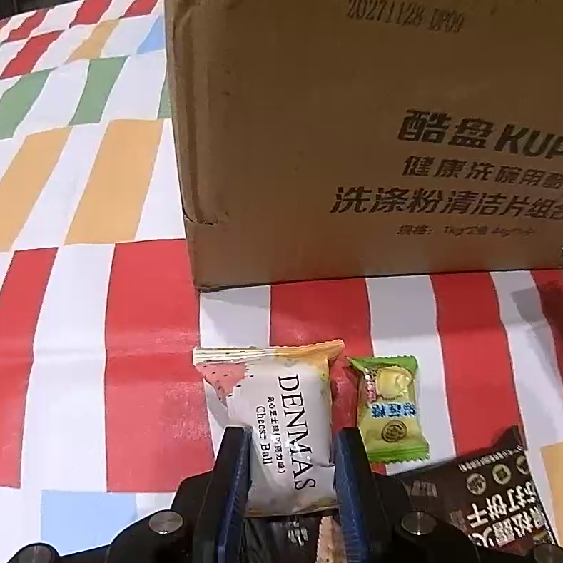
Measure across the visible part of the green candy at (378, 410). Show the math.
Actual span ≈ 2.3 cm
Edge pixels: (357, 413), (417, 405)
Span in the image = √((417 - 357)² + (413 - 405)²) = 61 px
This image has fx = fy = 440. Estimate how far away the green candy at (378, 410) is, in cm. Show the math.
Depth = focal length · actual span / span in the image = 440 · 2.3 / 61 = 16.6 cm
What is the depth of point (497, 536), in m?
0.132
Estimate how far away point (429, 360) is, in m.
0.184
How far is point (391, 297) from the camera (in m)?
0.197
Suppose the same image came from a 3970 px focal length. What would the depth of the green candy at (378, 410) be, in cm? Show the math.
Depth = focal length · actual span / span in the image = 3970 · 2.3 / 61 = 149.7 cm
